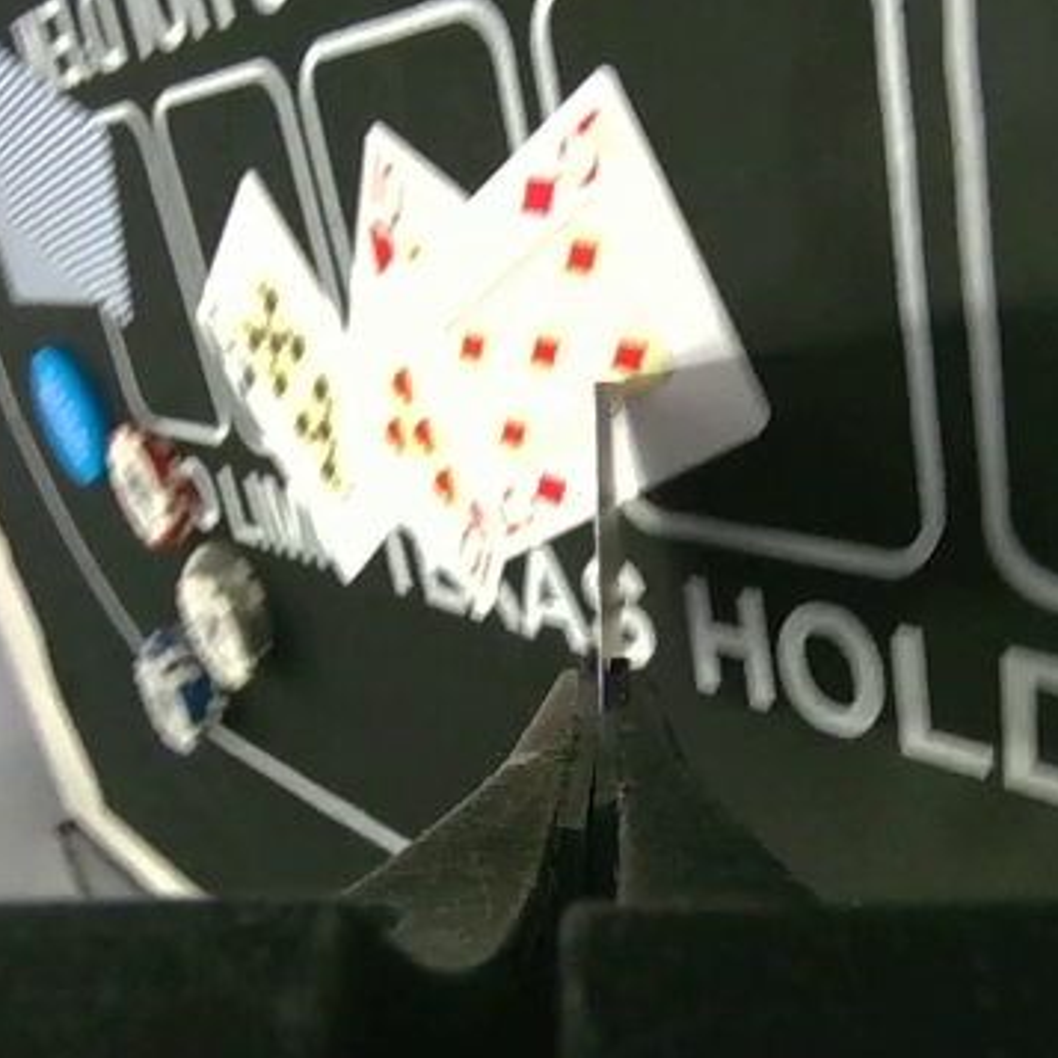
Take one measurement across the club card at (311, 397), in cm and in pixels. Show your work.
True size ~ 8.7 cm
Edge pixels: (223, 239), (386, 531)
Size in the image = sqrt((386 - 223)**2 + (531 - 239)**2) = 334 px
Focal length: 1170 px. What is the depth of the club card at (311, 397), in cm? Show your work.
Depth = focal length * true size / size in the image = 1170 * 8.7 / 334 = 30.5 cm
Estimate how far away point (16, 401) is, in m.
0.482
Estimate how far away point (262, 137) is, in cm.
26.4
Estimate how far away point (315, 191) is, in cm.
25.6
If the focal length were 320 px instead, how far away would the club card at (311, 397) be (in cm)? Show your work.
Depth = focal length * true size / size in the image = 320 * 8.7 / 334 = 8.3 cm
